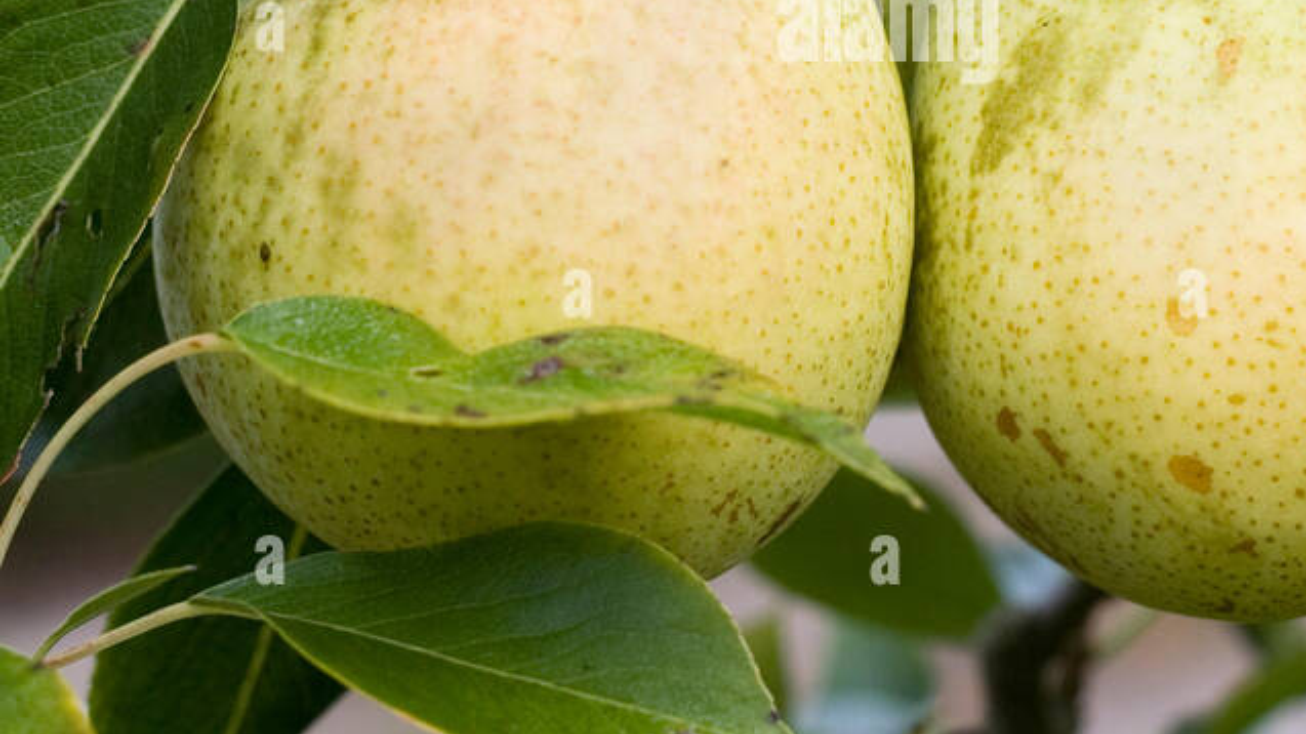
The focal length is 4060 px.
What's the camera depth reading for the pear at <1270, 181>, in mm?
390 millimeters

Give me the range from the camera to the green leaf at <525, 374>. Report lengths in mm.
356 millimeters

So is the surface at <505, 581> further from the camera than 200 millimeters, would you say?
yes

Please report the distance between the lens and the surface at <1233, 324>. Report lengths in mm.
389 millimeters

